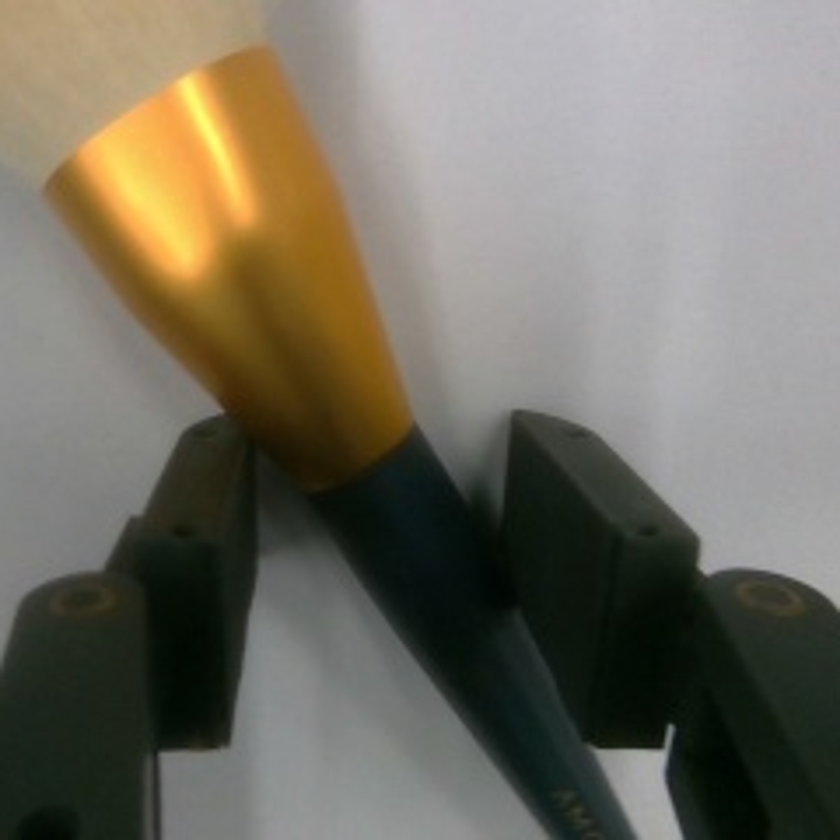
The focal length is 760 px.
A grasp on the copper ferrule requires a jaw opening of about 0.023 m.
